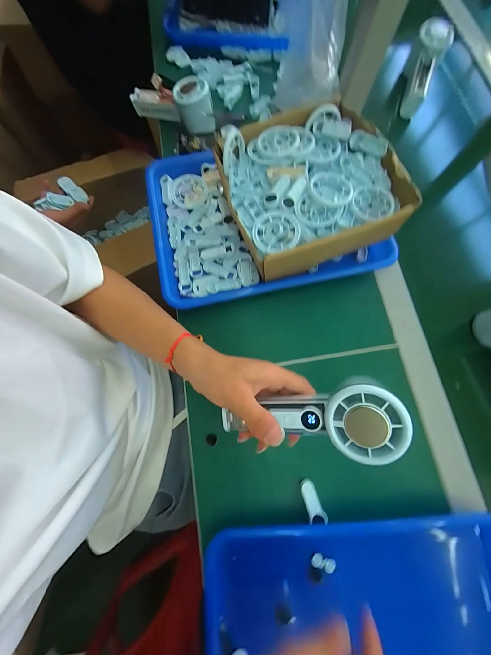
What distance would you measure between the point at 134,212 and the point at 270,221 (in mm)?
694

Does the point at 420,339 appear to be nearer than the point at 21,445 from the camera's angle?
No

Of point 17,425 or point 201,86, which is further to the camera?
point 201,86

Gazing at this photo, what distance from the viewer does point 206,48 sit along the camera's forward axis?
469 millimetres

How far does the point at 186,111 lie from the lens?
0.389m

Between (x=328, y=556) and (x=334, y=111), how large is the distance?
54.3cm

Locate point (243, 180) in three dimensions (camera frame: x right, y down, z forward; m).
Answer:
(-0.003, -0.199, 0.332)

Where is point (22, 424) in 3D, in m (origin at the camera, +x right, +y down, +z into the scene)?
(-0.164, 0.071, 0.179)

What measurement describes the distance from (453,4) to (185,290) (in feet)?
2.579

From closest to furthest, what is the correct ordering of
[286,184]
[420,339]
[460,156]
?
[286,184]
[420,339]
[460,156]

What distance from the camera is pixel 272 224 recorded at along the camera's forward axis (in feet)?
1.011

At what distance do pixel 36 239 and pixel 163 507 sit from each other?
1.300 feet

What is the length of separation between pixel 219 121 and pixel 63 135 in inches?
37.69

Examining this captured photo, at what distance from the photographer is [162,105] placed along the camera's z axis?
1.369 feet

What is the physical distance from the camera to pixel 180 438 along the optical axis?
1.208 feet

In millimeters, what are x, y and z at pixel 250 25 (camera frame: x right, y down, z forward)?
(11, -605, 491)

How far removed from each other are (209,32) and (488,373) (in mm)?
781

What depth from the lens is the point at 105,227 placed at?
80.5cm

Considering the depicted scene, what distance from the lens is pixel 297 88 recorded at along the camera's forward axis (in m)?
0.370

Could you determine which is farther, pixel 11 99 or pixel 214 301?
pixel 11 99

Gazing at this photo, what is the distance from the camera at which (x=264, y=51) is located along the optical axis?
47.3 cm

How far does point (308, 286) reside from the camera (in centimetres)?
37.3

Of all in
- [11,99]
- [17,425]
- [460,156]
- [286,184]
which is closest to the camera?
[17,425]
